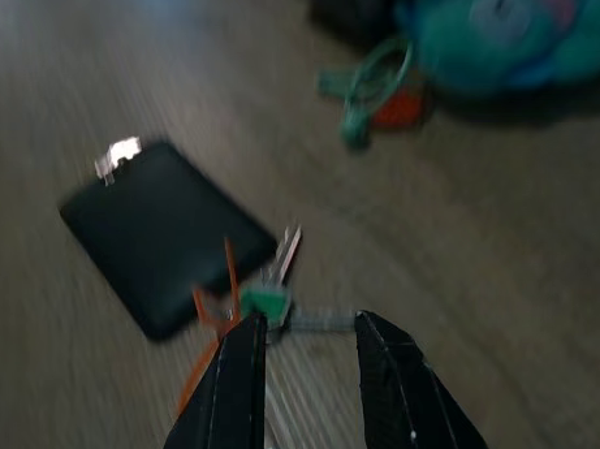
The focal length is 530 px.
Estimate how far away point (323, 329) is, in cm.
19.3
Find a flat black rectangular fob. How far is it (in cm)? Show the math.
Pixel: (165, 236)
Edges: (101, 273), (215, 184)
Apparent size = sqrt((215 - 101)**2 + (273 - 184)**2) = 145 px
True size ~ 6.5 cm
Distance from the camera = focal length * true size / apparent size = 530 * 6.5 / 145 = 23.8 cm
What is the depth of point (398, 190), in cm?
21.9
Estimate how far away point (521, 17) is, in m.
0.204
